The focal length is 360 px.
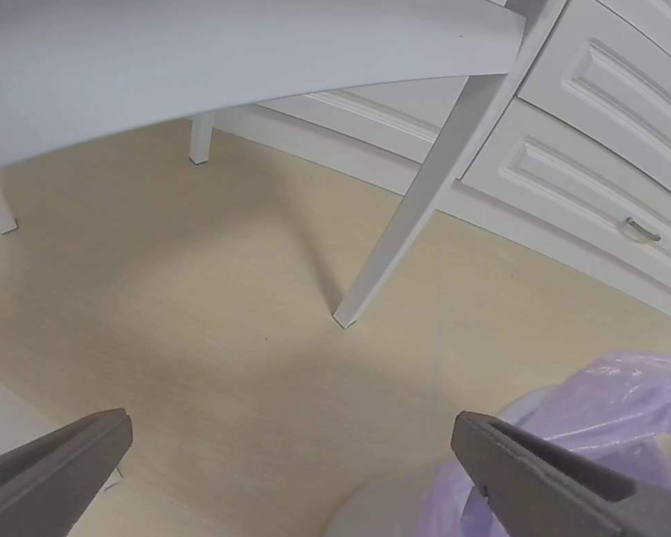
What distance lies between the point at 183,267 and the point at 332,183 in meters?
0.321

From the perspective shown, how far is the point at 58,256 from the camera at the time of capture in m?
0.384

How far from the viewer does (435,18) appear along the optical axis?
12.0 cm

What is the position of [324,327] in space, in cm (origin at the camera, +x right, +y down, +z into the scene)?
(-1.4, 7.6, 45.9)

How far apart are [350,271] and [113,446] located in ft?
1.517

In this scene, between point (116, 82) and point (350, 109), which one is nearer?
point (116, 82)

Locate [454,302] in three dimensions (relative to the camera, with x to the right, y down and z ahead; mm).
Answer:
(188, 55, 561)

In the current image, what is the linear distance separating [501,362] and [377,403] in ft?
0.734

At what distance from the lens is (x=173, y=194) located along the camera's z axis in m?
0.511

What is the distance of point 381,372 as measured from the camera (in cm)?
44.8

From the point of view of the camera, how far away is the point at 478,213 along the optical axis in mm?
682

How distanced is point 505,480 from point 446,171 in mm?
247

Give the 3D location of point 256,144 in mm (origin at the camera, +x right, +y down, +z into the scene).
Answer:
(-150, -238, 649)

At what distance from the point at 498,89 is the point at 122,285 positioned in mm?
443

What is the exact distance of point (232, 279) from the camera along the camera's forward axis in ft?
1.501

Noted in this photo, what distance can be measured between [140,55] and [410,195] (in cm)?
27.5

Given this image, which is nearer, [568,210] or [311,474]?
[311,474]

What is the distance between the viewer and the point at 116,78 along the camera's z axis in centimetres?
6.2

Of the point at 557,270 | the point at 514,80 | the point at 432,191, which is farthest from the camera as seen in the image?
the point at 557,270

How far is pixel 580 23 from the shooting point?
38.5cm

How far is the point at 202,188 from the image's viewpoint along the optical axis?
21.15 inches

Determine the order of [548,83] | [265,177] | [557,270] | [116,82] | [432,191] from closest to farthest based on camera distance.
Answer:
1. [116,82]
2. [432,191]
3. [548,83]
4. [265,177]
5. [557,270]

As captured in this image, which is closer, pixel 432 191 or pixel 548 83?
pixel 432 191
